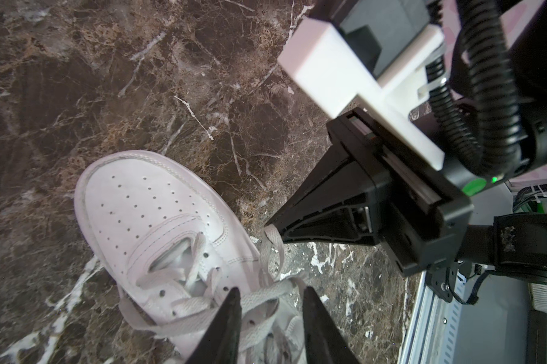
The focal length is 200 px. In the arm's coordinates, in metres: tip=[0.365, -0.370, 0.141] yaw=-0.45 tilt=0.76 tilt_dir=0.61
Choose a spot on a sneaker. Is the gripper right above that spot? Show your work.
Sneaker: at (168, 239)
Spot straight below the gripper: (231, 270)
Gap right in the image ≈ -0.044 m
Gap up in the image ≈ 0.023 m
Image right, in the arm's axes = (cos(yaw), sin(yaw)) = (cos(-0.45), sin(-0.45)) = (0.900, -0.435)
Image up, in the arm's axes = (-sin(yaw), cos(yaw)) = (0.435, 0.900)
Move = gap right * image right + gap up * image up = -0.044 * (0.900, -0.435) + 0.023 * (0.435, 0.900) = (-0.030, 0.040) m
Target = tip + move = (0.365, -0.370) + (-0.030, 0.040) = (0.335, -0.330) m
Length of the move = sqrt((-0.030)^2 + 0.040^2) = 0.050 m
Lined up (within 0.02 m)? 0.050 >= 0.02, so no
